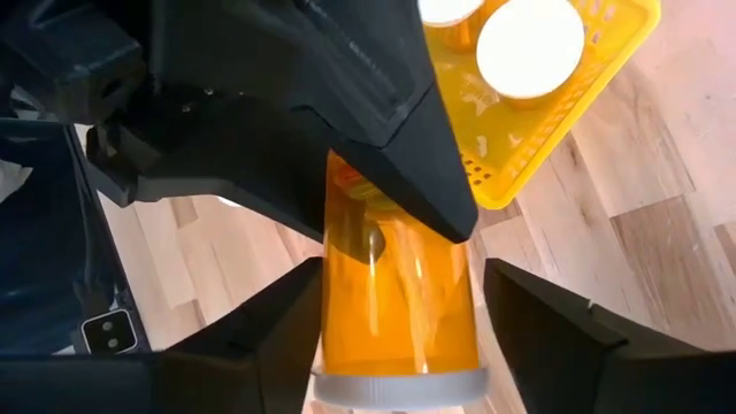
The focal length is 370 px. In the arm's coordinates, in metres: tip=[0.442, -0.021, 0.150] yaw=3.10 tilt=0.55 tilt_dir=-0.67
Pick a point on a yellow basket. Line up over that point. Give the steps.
Yellow basket: at (507, 136)
Going straight down, the gripper lands at: (411, 270)
Gap right in the picture ≈ 0.009 m
Gap up in the picture ≈ 0.057 m
Picture right, in the arm's axes = (cos(yaw), sin(yaw)) = (cos(3.10), sin(3.10)) = (-0.999, 0.042)
Picture up, in the arm's axes = (-sin(yaw), cos(yaw)) = (-0.042, -0.999)
Move = gap right × picture right + gap up × picture up = 0.009 × (-0.999, 0.042) + 0.057 × (-0.042, -0.999) = (-0.011, -0.057) m
New position = tip + move = (0.442, -0.021) + (-0.011, -0.057) = (0.431, -0.078) m
Length of the move = √((-0.011)² + (-0.057)²) = 0.058 m
Lined up to begin with (within 0.02 m)? 0.058 ≥ 0.02, so no
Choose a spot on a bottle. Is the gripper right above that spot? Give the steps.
Bottle: at (399, 345)
Going straight down, the gripper lands at: (411, 270)
Gap right in the picture ≈ 0.007 m, after correcting for the viewing angle (in raw pixels, the point is left of the landing spot)
Gap up in the picture ≈ -0.013 m
Picture right, in the arm's axes = (cos(yaw), sin(yaw)) = (cos(3.10), sin(3.10)) = (-0.999, 0.042)
Picture up, in the arm's axes = (-sin(yaw), cos(yaw)) = (-0.042, -0.999)
Move = gap right × picture right + gap up × picture up = 0.007 × (-0.999, 0.042) + (-0.013) × (-0.042, -0.999) = (-0.006, 0.013) m
New position = tip + move = (0.442, -0.021) + (-0.006, 0.013) = (0.436, -0.008) m
Length of the move = √((-0.006)² + 0.013²) = 0.014 m
Lined up (within 0.02 m)? 0.014 < 0.02, so yes
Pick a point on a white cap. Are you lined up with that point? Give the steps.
White cap: at (422, 391)
Going straight down, the gripper lands at: (411, 270)
Gap right in the picture ≈ 0.013 m
Gap up in the picture ≈ -0.020 m
Picture right, in the arm's axes = (cos(yaw), sin(yaw)) = (cos(3.10), sin(3.10)) = (-0.999, 0.042)
Picture up, in the arm's axes = (-sin(yaw), cos(yaw)) = (-0.042, -0.999)
Move = gap right × picture right + gap up × picture up = 0.013 × (-0.999, 0.042) + (-0.020) × (-0.042, -0.999) = (-0.012, 0.021) m
New position = tip + move = (0.442, -0.021) + (-0.012, 0.021) = (0.430, 0.000) m
Length of the move = √((-0.012)² + 0.021²) = 0.024 m
Lined up (within 0.02 m)? 0.024 ≥ 0.02, so no
